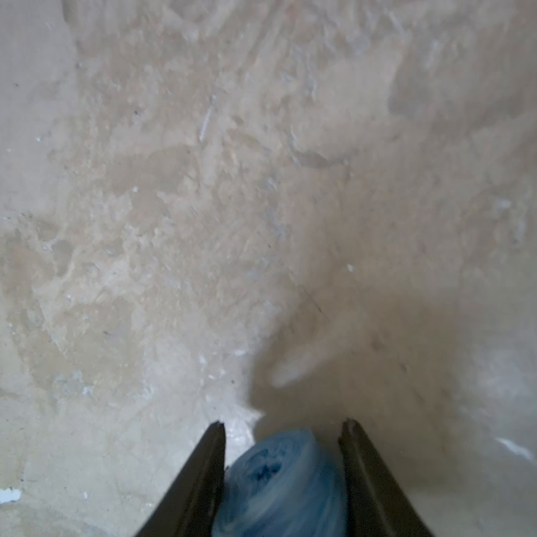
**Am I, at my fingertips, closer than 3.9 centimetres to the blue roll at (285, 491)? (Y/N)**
Y

